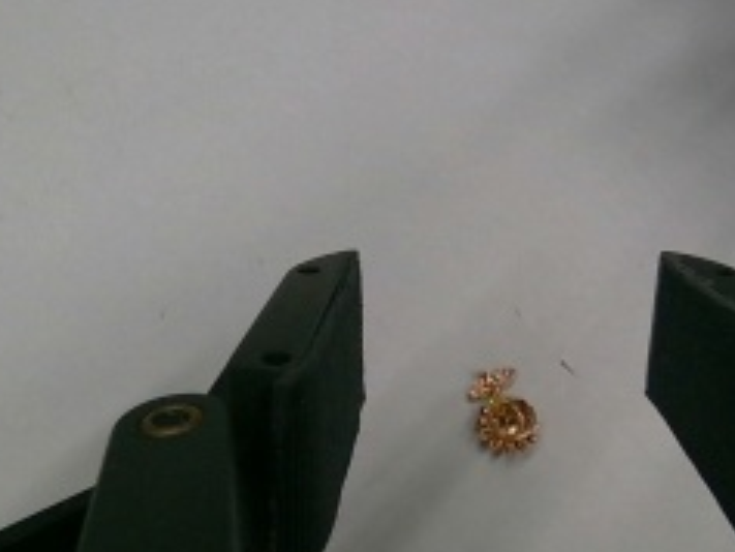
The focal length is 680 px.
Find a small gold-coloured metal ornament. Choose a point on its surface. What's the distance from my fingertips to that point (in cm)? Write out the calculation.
Where the fingertips would meet: at (522, 313), depth ~ 11.2 cm
Small gold-coloured metal ornament: at (503, 420), depth ~ 15.7 cm
Ahead = object depth - fingertip depth = 15.7 - 11.2 = 4.5 cm
Right of the fingertips ~ 0.0 cm
Down from the fingertips ~ 2.6 cm
Total distance = sqrt(ahead**2 + right**2 + down**2) = sqrt(4.5**2 + 0.0**2 + 2.6**2) = 5.2 cm
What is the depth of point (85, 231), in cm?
15.2
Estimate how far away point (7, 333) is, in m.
0.138
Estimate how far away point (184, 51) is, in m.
0.183
